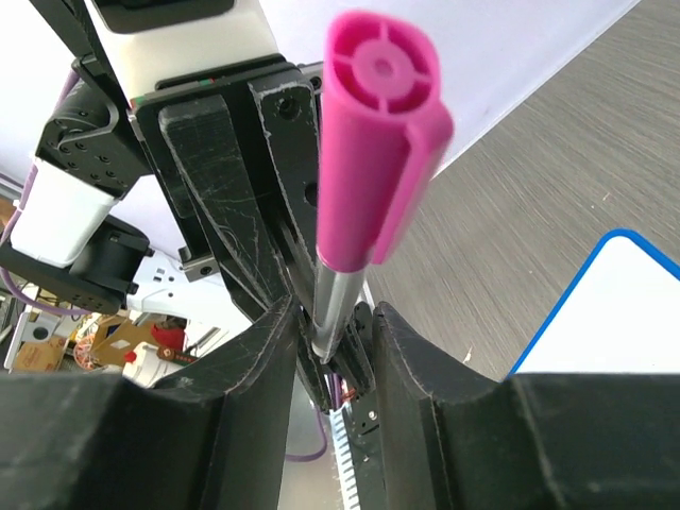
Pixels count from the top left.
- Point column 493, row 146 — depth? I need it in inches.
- Roughly 25.1 inches from the viewpoint.
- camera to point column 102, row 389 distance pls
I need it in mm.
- Roughly 34 millimeters from the viewpoint.
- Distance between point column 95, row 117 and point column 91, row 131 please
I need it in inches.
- 0.3 inches or so.
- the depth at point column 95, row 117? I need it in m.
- Point column 95, row 117 sits about 0.234 meters away.
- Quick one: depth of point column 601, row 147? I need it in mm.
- 504 millimeters or so.
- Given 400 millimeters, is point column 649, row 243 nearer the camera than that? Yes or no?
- Yes.
